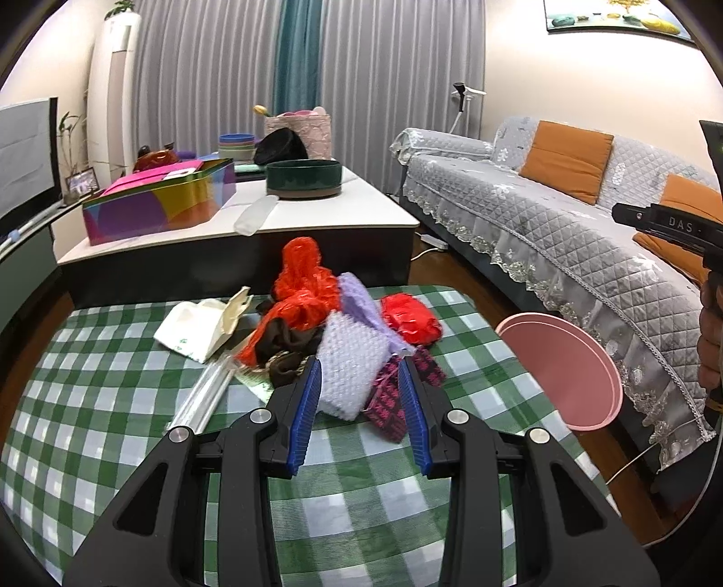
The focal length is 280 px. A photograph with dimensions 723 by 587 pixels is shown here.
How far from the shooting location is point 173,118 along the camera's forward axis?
1.439 meters

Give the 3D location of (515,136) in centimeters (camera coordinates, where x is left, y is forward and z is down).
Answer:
(-103.3, 143.6, -106.1)

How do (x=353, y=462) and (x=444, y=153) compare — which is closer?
(x=353, y=462)

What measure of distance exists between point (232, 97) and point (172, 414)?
2.187 m

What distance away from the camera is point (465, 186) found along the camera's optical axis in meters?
1.051

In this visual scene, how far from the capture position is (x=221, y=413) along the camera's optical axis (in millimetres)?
218

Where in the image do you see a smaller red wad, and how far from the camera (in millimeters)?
[411,319], 294 millimeters

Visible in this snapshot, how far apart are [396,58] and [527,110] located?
1.084m

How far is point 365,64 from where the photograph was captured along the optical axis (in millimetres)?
1601

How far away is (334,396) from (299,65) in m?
2.178

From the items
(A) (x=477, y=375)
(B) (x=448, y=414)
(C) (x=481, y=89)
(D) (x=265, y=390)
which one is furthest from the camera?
(C) (x=481, y=89)

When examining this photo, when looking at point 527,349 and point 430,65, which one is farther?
point 430,65

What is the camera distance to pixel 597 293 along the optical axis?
51.2 centimetres

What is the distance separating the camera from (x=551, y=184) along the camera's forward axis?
109.1cm

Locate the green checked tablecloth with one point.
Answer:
(113, 398)

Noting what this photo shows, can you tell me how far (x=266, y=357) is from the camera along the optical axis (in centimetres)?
23.5

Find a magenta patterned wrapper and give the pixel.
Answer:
(393, 398)

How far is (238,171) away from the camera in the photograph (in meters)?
0.650

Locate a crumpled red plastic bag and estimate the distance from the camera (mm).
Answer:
(303, 295), 275 mm

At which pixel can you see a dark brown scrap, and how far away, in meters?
(289, 348), 0.236 meters

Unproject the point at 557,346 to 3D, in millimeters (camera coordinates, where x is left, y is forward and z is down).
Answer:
(-373, 428, 99)

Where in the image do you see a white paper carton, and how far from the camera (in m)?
[204,325], 0.303 m

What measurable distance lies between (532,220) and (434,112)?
1.771 metres
